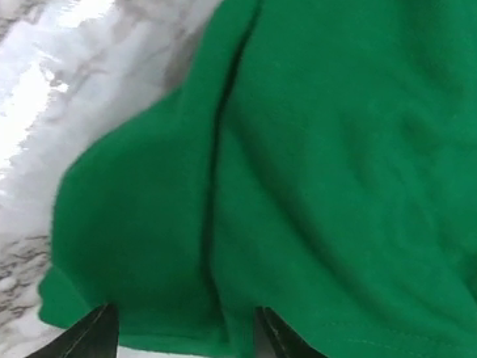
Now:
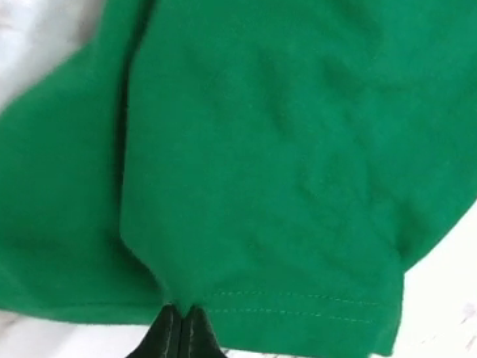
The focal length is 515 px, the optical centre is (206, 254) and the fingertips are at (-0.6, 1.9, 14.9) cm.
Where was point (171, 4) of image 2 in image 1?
[259, 61]
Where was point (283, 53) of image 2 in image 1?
[363, 110]
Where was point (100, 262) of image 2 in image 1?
[172, 297]
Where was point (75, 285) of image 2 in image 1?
[141, 312]
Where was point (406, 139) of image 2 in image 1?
out of view
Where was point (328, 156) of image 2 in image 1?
[405, 209]
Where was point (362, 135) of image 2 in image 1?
[435, 189]
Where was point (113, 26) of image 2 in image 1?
[202, 76]
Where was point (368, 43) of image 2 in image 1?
[448, 102]
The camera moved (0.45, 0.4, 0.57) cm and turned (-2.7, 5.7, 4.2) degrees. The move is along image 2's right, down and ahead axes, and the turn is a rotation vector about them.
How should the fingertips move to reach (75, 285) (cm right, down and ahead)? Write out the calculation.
In image 1: (141, 312)
Lens distortion: small
Corrected for the turn = (141, 312) rotated by (2.7, -5.7, -4.2) degrees = (92, 295)
Shift in x = 92 - 75 = 17 px
Pixels from centre = 92 - 206 = -114 px
Depth = (focal length * move right - pixels from centre * move ahead) / shift = (515 * 0.45 - (-114) * 0.57) / 17 = (231.75 - (-64.98)) / 17 = 296.73 / 17 = 17.5 cm
Right of the camera = (x - centre x) * depth / focal length = (75 - 206) * 17.5 / 515 = -4.5 cm
Down from the camera = (y - centre y) * depth / focal length = (285 - 254) * 17.5 / 515 = 1.1 cm
From the fingertips = (right, down, depth) - fingertips = (-4.5, 1.1, 17.5) - (-0.6, 1.9, 14.9) = (-3.9, -0.8, 2.6) cm
Between the fingers? no
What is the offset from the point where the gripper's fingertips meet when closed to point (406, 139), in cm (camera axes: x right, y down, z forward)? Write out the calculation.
In image 1: out of view, so can't triangulate
Depth by eye ~ 17.3 cm
Right of the camera = (x - centre x) * depth / focal length = (406 - 206) * 17.3 / 515 = 6.7 cm
Down from the camera = (y - centre y) * depth / focal length = (139 - 254) * 17.3 / 515 = -3.9 cm
From the fingertips = (right, down, depth) - fingertips = (6.7, -3.9, 17.3) - (-0.6, 1.9, 14.9) = (7.3, -5.8, 2.4) cm
Between the fingers? no
